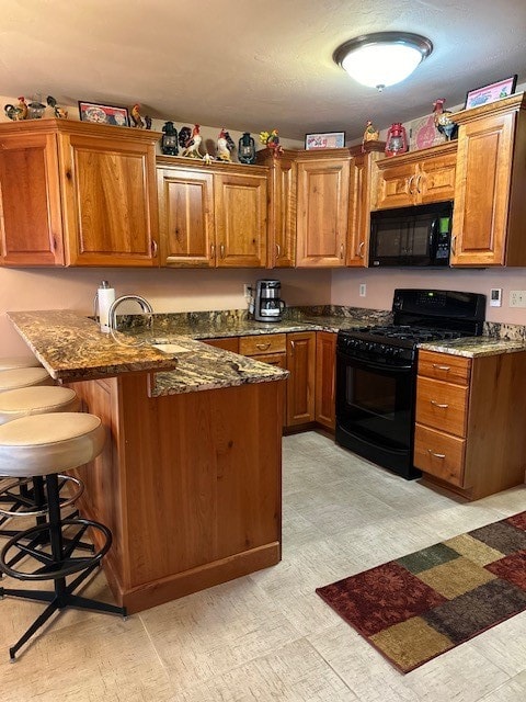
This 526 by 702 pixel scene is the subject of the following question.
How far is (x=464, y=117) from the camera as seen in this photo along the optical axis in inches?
111

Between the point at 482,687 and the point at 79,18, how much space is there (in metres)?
3.03

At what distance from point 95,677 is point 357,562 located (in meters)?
1.19

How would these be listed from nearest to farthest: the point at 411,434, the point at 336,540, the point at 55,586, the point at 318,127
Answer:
the point at 55,586 → the point at 336,540 → the point at 411,434 → the point at 318,127

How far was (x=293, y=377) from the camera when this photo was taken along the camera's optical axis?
3828mm

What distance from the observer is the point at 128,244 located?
321 cm

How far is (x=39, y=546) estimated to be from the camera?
2287mm

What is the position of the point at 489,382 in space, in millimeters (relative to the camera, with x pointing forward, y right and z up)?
(2760, 1308, -180)

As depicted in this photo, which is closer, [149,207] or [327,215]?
[149,207]

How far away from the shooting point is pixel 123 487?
1801 millimetres

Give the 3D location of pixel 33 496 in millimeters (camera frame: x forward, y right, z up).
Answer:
(2578, -1239, -784)

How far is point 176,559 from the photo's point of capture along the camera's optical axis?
1.96 metres

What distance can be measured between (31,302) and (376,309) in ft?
8.87

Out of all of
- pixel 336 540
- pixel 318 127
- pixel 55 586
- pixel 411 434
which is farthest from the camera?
pixel 318 127

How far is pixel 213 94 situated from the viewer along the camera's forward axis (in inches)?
120

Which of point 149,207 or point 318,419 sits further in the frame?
point 318,419

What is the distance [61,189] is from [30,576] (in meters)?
2.27

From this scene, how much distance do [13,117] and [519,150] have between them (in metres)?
3.02

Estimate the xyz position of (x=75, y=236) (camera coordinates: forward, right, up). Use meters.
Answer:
(3.02, -1.19, 0.72)

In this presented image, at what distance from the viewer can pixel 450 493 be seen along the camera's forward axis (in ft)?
9.64

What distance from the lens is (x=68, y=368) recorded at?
147 cm

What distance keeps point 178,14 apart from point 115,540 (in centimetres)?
226

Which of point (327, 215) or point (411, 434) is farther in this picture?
point (327, 215)
